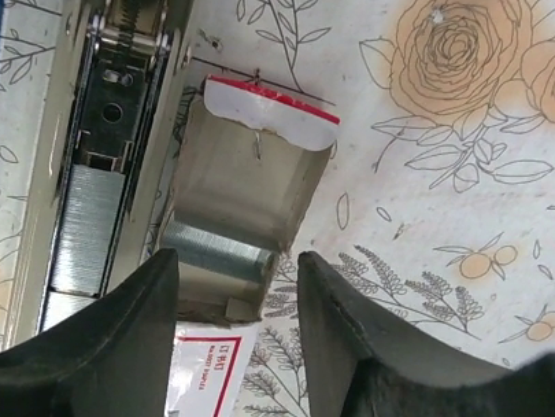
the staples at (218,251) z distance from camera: 162 mm
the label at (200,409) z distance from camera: 179 mm
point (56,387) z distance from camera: 53 mm
